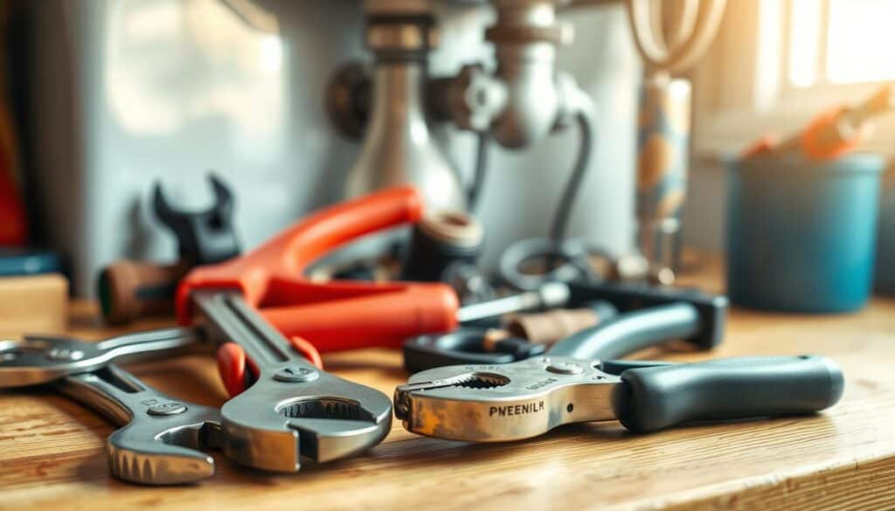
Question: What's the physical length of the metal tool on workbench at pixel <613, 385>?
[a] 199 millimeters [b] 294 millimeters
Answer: a

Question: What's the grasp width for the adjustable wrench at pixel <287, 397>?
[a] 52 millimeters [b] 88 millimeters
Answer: a

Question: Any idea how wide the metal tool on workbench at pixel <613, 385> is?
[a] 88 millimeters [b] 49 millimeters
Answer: b

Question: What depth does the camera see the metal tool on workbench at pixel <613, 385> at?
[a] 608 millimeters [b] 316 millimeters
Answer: a

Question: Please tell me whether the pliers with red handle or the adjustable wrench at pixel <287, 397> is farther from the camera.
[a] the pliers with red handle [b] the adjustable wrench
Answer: a

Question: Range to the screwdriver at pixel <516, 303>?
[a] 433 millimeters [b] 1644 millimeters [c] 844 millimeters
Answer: c

